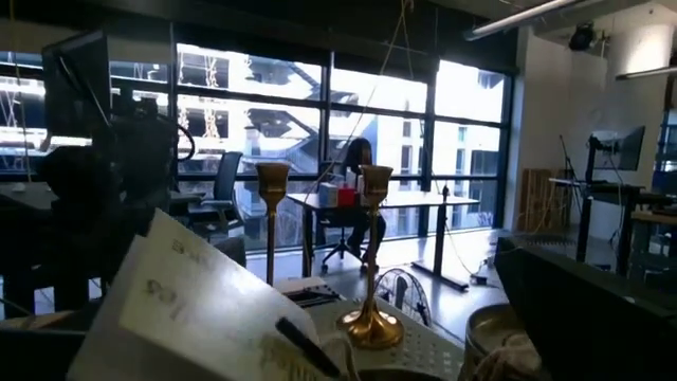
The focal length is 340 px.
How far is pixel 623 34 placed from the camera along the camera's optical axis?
4.512 metres

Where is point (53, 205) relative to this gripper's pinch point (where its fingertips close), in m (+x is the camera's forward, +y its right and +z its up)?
(0.235, -0.307, 0.002)

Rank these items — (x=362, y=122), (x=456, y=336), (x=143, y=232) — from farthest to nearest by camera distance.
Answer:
(x=362, y=122)
(x=456, y=336)
(x=143, y=232)

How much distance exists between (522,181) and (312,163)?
10.922 feet

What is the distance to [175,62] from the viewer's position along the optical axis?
2.988 meters

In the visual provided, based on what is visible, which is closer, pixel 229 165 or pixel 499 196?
pixel 229 165

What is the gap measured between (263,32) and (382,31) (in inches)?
52.73

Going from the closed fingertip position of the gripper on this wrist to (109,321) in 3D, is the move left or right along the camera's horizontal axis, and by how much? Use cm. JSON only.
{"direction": "left", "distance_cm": 5.0}

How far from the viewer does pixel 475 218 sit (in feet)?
15.978

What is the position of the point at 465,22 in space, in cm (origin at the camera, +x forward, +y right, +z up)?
(434.7, 154.2, 213.9)

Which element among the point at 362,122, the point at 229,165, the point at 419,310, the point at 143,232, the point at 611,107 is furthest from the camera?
the point at 611,107

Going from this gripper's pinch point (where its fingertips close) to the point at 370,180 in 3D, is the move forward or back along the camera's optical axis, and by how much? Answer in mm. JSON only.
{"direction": "forward", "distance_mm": 204}

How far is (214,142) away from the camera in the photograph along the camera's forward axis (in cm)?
328.2

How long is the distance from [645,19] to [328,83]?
13.457 ft

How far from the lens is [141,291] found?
2.63 inches

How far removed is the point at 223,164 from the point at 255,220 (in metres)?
0.683

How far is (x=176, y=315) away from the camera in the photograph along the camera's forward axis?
0.226 feet

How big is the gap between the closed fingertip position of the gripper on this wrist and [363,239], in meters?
3.442

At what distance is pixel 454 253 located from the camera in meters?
3.970

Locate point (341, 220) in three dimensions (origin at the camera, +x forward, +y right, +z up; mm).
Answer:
(2893, -34, -257)

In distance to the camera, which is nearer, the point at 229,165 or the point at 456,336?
the point at 456,336

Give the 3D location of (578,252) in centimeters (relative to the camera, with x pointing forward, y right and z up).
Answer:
(349.7, 239.9, -64.3)

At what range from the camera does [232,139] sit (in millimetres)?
3346

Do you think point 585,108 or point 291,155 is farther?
point 585,108

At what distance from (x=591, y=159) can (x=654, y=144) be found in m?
2.053

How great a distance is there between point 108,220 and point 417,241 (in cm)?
417.0

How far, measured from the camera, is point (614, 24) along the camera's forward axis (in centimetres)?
456.4
